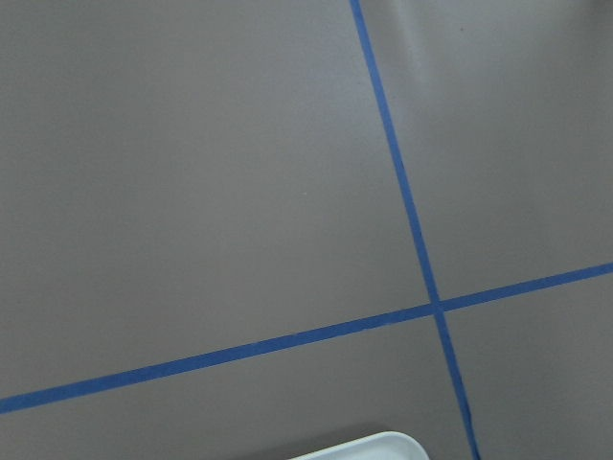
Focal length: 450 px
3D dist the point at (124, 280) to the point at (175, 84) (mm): 175
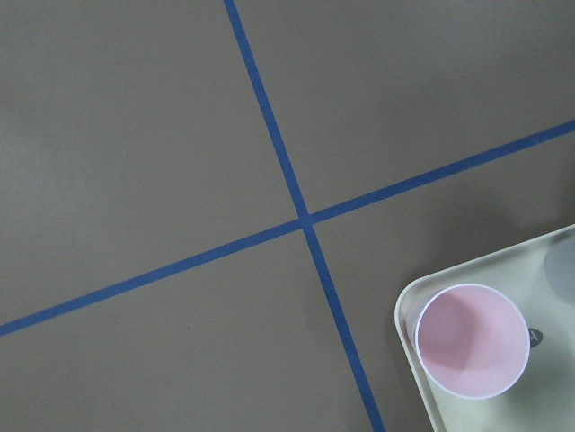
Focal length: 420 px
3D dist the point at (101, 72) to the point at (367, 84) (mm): 268
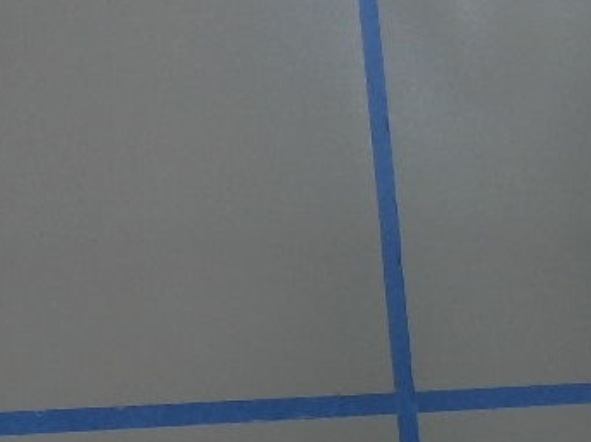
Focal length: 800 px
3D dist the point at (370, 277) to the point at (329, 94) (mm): 93
